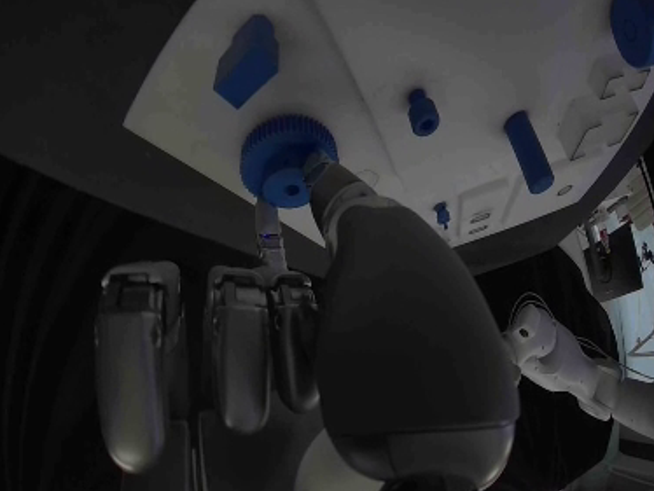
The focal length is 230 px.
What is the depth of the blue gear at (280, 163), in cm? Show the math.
Real size ≈ 5.2 cm
Edge pixels: (259, 196), (311, 119)
Size in the image = sqrt((311 - 259)^2 + (196 - 119)^2) = 93 px
Distance from the camera = focal length * real size / size in the image = 230 * 5.2 / 93 = 12.9 cm
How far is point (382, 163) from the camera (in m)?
0.16
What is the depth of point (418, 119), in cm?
8.9
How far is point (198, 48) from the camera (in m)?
0.08
